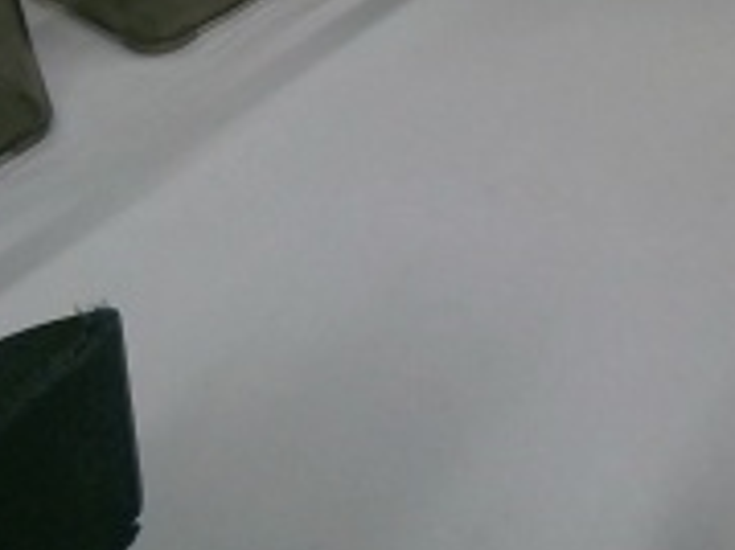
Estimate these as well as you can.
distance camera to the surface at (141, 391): 0.171 m.
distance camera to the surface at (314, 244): 0.195 m.
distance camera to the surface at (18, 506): 0.070 m.
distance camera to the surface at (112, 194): 0.204 m.
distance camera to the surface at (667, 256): 0.192 m.
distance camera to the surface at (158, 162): 0.212 m.
